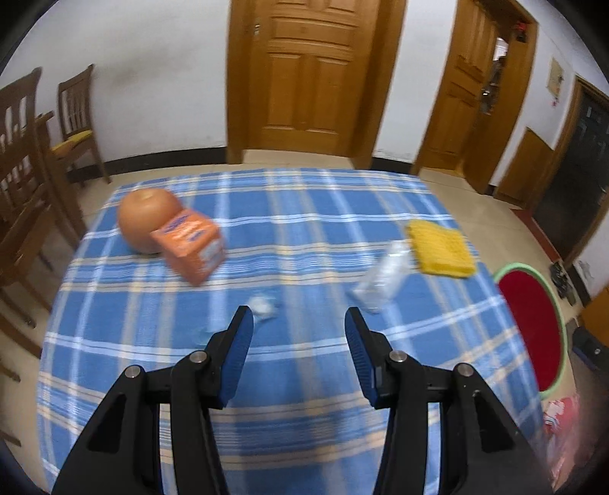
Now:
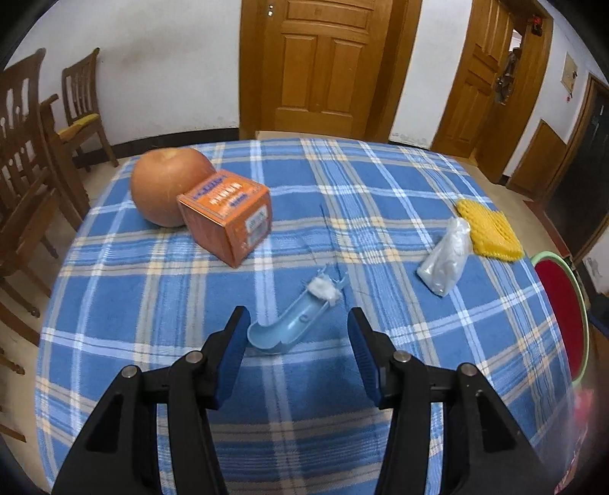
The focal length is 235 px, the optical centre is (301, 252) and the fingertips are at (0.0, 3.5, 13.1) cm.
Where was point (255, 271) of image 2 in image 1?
[212, 290]
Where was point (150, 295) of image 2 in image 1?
[133, 308]
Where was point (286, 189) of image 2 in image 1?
[244, 220]
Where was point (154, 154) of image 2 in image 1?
[135, 193]
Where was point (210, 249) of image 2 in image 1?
[179, 272]
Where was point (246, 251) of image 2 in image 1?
[203, 275]
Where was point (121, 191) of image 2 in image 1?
[111, 219]
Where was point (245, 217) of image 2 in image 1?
[199, 249]
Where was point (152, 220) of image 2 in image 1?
[135, 248]
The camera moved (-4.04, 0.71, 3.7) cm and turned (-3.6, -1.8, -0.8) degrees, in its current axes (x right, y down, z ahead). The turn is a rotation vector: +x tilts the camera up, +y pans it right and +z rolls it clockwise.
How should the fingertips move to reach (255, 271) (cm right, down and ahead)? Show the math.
Match in image 1: (212, 290)
Lens distortion: too large to triangulate
Estimated depth ≈ 16.3 cm
Right of the camera = (x − centre x) × depth ÷ focal length = (255 − 301) × 16.3 ÷ 235 = -3.2 cm
Down from the camera = (y − centre y) × depth ÷ focal length = (271 − 252) × 16.3 ÷ 235 = 1.3 cm
Offset = (right, down, depth) − fingertips = (-3.2, 1.3, 16.3) − (0.0, 3.5, 13.1) = (-3.2, -2.2, 3.2) cm
Between the fingers? no
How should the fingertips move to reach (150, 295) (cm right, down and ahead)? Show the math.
Match in image 1: (133, 308)
Lens distortion: too large to triangulate
Estimated depth ≈ 14.1 cm
Right of the camera ≈ -10.9 cm
Down from the camera ≈ 3.1 cm
Offset = (right, down, depth) − fingertips = (-10.9, 3.1, 14.1) − (0.0, 3.5, 13.1) = (-10.9, -0.4, 1.0) cm
Between the fingers? no
